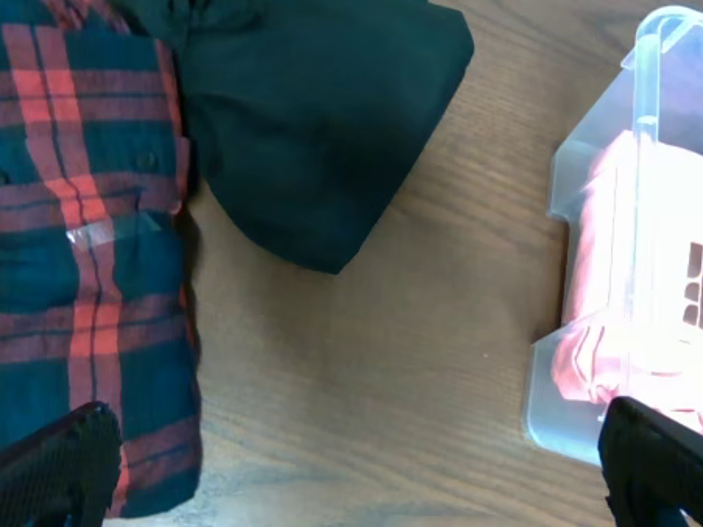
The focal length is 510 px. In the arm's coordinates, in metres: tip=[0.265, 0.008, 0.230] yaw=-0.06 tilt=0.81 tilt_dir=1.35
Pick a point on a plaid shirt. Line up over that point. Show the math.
Plaid shirt: pixel (19, 153)
Where the gripper would land: (280, 424)
Gap right in the image ≈ -0.151 m
Gap up in the image ≈ 0.134 m
Image right, in the arm's axes = (cos(yaw), sin(yaw)) = (cos(-0.06), sin(-0.06)) = (0.998, -0.060)
Image up, in the arm's axes = (-sin(yaw), cos(yaw)) = (0.060, 0.998)
Move = gap right · image right + gap up · image up = -0.151 · (0.998, -0.060) + 0.134 · (0.060, 0.998) = (-0.143, 0.143) m
New position = tip + move = (0.265, 0.008) + (-0.143, 0.143) = (0.122, 0.151) m
Distance to move = √((-0.143)² + 0.143²) = 0.202 m
Already lined up (within 0.02 m)? 0.202 ≥ 0.02, so no
